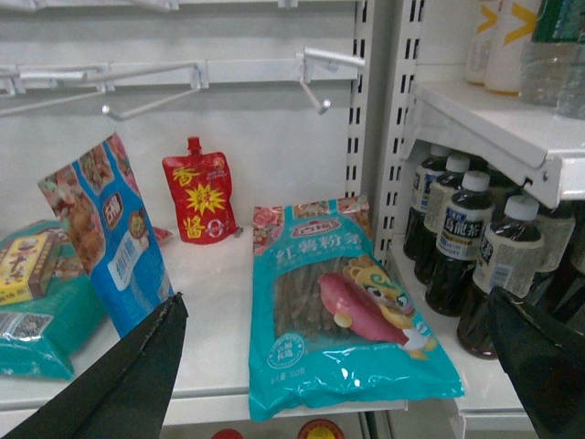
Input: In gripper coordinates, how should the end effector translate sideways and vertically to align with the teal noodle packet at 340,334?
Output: Right: 3.4cm, down: 22.1cm.
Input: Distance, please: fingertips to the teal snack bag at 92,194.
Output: 30.7cm.
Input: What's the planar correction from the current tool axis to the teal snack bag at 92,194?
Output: Left: 19.5cm, down: 7.2cm.
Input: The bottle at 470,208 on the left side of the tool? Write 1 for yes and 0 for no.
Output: 0
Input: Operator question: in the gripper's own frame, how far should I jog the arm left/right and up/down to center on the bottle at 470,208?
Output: Right: 20.7cm, down: 14.3cm.
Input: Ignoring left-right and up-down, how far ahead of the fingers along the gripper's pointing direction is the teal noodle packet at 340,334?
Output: 19.7cm.
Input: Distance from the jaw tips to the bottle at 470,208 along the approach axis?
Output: 33.3cm.
